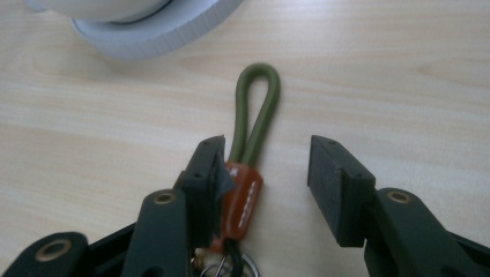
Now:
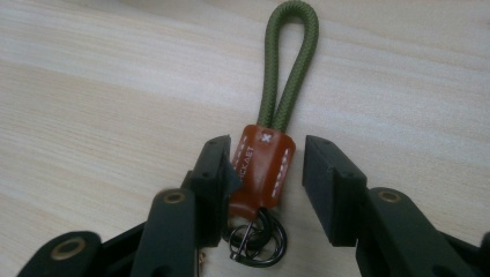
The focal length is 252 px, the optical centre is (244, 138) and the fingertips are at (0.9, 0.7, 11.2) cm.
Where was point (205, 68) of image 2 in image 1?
[186, 120]
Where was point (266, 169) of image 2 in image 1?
[235, 198]
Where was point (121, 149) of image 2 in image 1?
[105, 195]
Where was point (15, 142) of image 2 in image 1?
[9, 196]
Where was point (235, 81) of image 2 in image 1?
[211, 129]
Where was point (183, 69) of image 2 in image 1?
[167, 122]
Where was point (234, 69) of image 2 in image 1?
[210, 119]
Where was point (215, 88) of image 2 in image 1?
[194, 136]
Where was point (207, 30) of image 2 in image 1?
[189, 90]
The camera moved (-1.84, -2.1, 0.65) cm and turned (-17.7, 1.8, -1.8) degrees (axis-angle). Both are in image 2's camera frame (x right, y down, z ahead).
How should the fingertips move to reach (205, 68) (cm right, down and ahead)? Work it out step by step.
Same point in image 1: (186, 120)
Lens distortion: small
Corrected for the turn = (186, 120) rotated by (17.7, -1.8, 1.8) degrees = (175, 35)
Shift in y = 35 − 68 = -33 px
Pixels from centre = 35 − 138 = -103 px
Depth = (focal length × move down − pixels from centre × move ahead) ÷ shift = (252 × (-2.1) − (-103) × 0.65) ÷ (-33) = (-529.2 − (-66.95)) ÷ (-33) = -462.25 ÷ (-33) = 14.0 cm
Right of the camera = (x − centre x) × depth ÷ focal length = (205 − 244) × 14.0 ÷ 252 = -2.2 cm
Down from the camera = (y − centre y) × depth ÷ focal length = (68 − 138) × 14.0 ÷ 252 = -3.9 cm
From the fingertips = (right, down, depth) − fingertips = (-2.2, -3.9, 14.0) − (0.9, 0.7, 11.2) = (-3.1, -4.6, 2.8) cm
Would closing now pinch that exact spot? no
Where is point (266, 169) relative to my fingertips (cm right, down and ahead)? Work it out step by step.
Same point in image 1: (235, 198)
Lens distortion: small
Corrected for the turn = (235, 198) rotated by (17.7, -1.8, 1.8) degrees = (227, 119)
Shift in y = 119 − 169 = -50 px
Pixels from centre = 119 − 138 = -19 px
Depth = (focal length × move down − pixels from centre × move ahead) ÷ shift = (252 × (-2.1) − (-19) × 0.65) ÷ (-50) = (-529.2 − (-12.35)) ÷ (-50) = -516.85 ÷ (-50) = 10.3 cm
Right of the camera = (x − centre x) × depth ÷ focal length = (266 − 244) × 10.3 ÷ 252 = 0.9 cm
Down from the camera = (y − centre y) × depth ÷ focal length = (169 − 138) × 10.3 ÷ 252 = 1.3 cm
From the fingertips = (right, down, depth) − fingertips = (0.9, 1.3, 10.3) − (0.9, 0.7, 11.2) = (0.0, 0.6, -0.9) cm
Would closing now pinch that exact spot? yes
